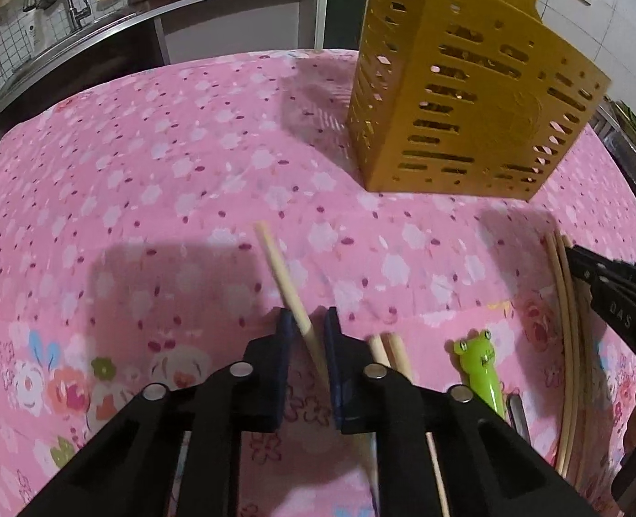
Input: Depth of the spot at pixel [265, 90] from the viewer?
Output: 206mm
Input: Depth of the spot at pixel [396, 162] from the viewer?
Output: 147mm
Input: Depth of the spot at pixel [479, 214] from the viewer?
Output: 168mm
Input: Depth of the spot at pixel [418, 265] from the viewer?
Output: 146mm
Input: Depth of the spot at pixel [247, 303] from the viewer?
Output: 128mm
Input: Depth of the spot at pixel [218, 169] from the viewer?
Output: 162mm
